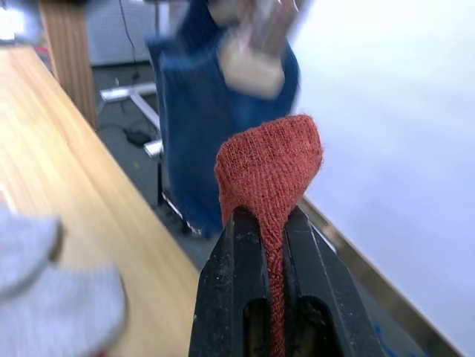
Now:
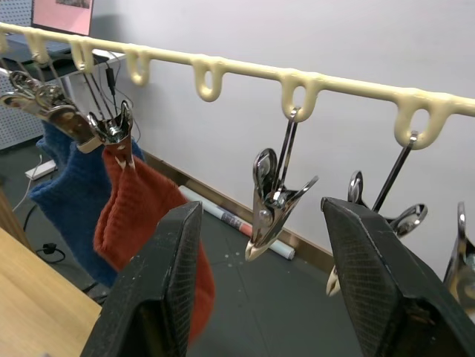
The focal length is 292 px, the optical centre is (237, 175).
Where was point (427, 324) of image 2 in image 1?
on the gripper
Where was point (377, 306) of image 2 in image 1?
on the gripper
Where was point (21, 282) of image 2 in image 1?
[100, 186]
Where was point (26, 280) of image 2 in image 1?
[104, 185]
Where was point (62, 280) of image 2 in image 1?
[138, 198]
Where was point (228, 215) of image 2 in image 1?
hidden
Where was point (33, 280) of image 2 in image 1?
[110, 188]
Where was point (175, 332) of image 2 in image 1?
on the gripper
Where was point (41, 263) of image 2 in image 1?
[121, 174]
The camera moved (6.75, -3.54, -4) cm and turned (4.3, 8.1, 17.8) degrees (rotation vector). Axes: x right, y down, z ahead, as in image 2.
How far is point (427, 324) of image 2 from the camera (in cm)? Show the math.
In image 1: it moves with the camera, so can't triangulate
Depth by eye ≈ 5.9 cm
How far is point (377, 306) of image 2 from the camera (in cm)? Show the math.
In image 1: it moves with the camera, so can't triangulate
Depth by eye ≈ 6.7 cm
